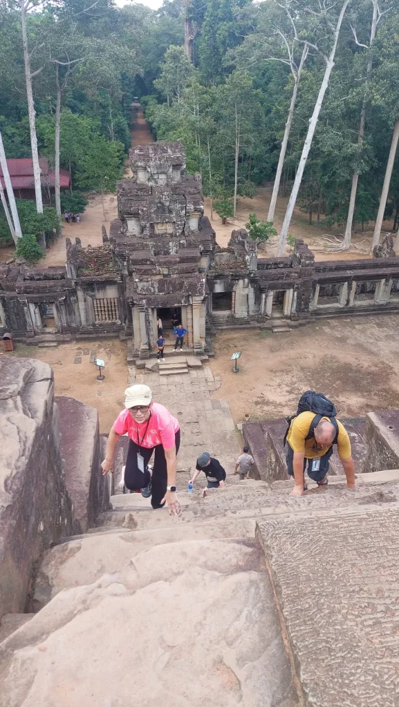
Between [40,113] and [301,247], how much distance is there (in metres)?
31.5

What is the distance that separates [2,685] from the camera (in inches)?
94.5

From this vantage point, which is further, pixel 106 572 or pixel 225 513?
pixel 225 513

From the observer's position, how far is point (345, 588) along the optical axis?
111 inches

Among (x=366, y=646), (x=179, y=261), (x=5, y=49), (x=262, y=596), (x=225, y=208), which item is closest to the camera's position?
(x=366, y=646)

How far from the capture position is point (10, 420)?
376 cm

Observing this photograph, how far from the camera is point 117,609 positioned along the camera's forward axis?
2.80 m

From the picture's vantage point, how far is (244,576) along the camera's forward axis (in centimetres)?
304

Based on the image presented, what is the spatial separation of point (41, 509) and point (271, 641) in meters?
2.12

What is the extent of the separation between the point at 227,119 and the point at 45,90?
12805 millimetres

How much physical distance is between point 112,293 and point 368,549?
55.8 feet

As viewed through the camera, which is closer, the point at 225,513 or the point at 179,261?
the point at 225,513

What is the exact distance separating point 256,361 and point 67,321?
8.15 m

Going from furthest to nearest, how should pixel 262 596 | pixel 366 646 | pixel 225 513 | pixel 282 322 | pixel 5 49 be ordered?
pixel 5 49 > pixel 282 322 > pixel 225 513 > pixel 262 596 > pixel 366 646

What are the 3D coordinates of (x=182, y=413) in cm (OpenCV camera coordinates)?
(-55, 199, 1484)

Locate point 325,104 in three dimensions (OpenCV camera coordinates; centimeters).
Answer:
(740, -1465, 2617)

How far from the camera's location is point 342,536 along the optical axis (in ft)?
10.6

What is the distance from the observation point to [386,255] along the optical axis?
22.3 meters

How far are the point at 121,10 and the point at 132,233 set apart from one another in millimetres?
41570

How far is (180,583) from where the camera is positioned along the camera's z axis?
118 inches

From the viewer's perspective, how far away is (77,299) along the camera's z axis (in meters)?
18.8

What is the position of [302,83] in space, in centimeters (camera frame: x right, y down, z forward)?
(649, -1705, 2805)

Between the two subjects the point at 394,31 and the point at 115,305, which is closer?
the point at 115,305
